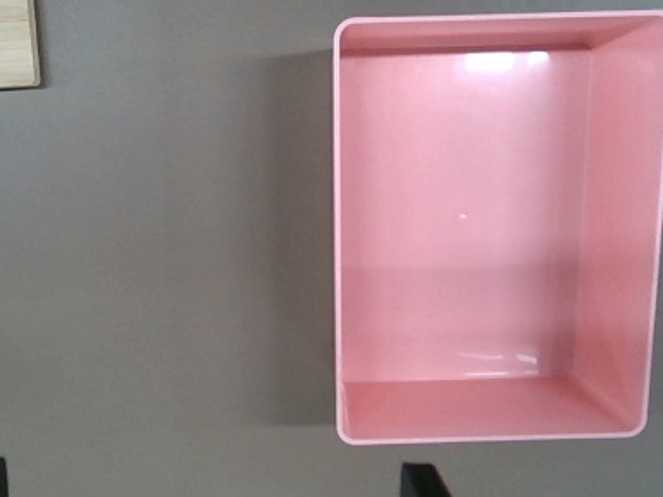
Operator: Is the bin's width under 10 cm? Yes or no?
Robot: no
